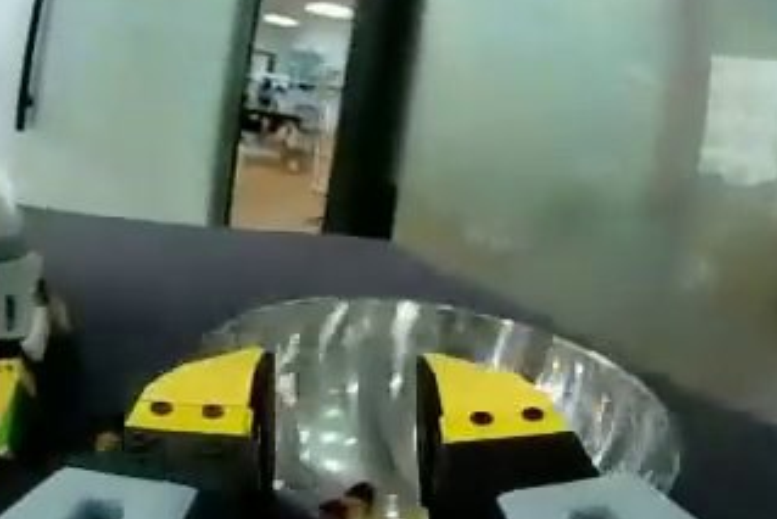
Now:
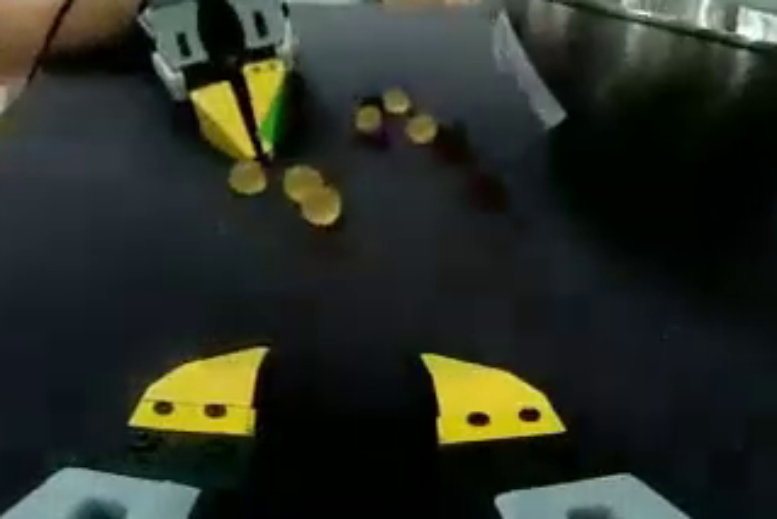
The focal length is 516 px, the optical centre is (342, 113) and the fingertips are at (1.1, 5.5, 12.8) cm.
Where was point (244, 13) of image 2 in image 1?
out of view
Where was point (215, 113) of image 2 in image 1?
out of view
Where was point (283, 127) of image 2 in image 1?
[22, 428]
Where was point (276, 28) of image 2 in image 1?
[24, 318]
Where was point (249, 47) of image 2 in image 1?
out of view
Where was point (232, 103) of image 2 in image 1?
out of view
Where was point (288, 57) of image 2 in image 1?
[33, 349]
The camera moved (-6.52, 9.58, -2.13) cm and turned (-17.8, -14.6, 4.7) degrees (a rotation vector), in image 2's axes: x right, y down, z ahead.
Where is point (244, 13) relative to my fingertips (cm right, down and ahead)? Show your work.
Same point in image 1: out of view, so can't triangulate
Depth by eye ≈ 29.8 cm
Right of the camera ≈ -5.8 cm
Down from the camera ≈ -5.9 cm
Offset = (right, down, depth) - fingertips = (-5.8, -5.9, 29.8) - (1.1, 5.5, 12.8) = (-6.9, -11.4, 17.0) cm
Between the fingers? no
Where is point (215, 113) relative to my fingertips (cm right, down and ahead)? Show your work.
Same point in image 1: out of view, so can't triangulate
Depth by eye ≈ 24.1 cm
Right of the camera = (x - centre x) * depth / focal length = (215 - 342) * 24.1 / 516 = -5.9 cm
Down from the camera = (y - centre y) * depth / focal length = (113 - 113) * 24.1 / 516 = 0.0 cm
Offset = (right, down, depth) - fingertips = (-5.9, 0.0, 24.1) - (1.1, 5.5, 12.8) = (-7.0, -5.5, 11.3) cm
Between the fingers? no
